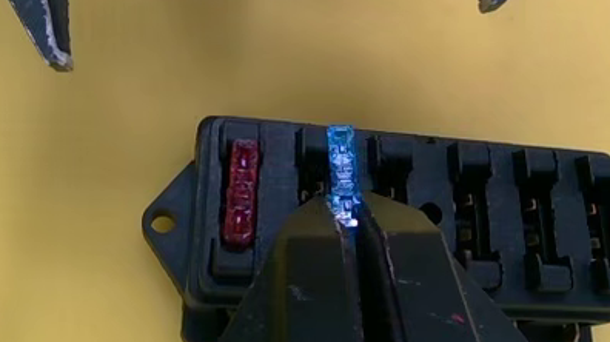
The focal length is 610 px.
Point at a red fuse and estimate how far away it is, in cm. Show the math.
Location: (245, 156)
Opposite edges: (237, 248), (243, 141)
Size in the image = √((243 − 237)² + (248 − 141)²) = 107 px
True size ≈ 2.0 cm
Distance from the camera = focal length × true size / size in the image = 610 × 2.0 / 107 = 11.4 cm
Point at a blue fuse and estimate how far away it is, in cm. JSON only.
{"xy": [344, 194], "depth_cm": 10.2}
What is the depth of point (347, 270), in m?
0.073
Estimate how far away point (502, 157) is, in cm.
12.6
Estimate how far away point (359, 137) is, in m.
0.122
